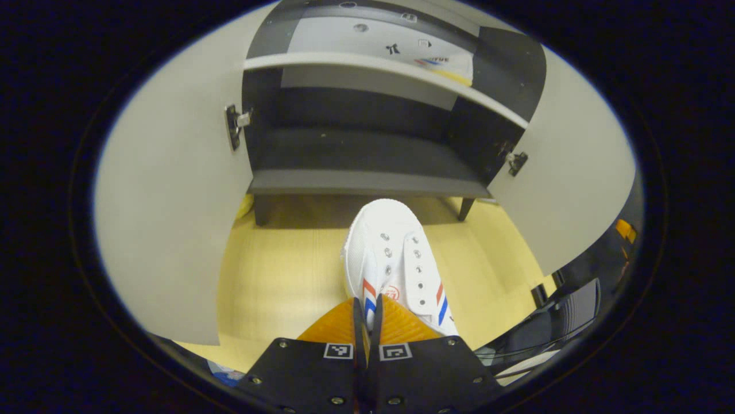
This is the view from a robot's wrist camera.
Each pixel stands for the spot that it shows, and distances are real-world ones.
From point (433, 242) to point (302, 222) it is 0.214 metres.
Of the two, point (491, 278) and point (505, 245), the farther is point (505, 245).
The depth at point (342, 242) is 0.259 metres.
The actual distance between point (316, 256) and point (342, 242) is close to 0.045 metres.
Going straight from point (505, 245) to point (506, 223) covers 0.088 metres.
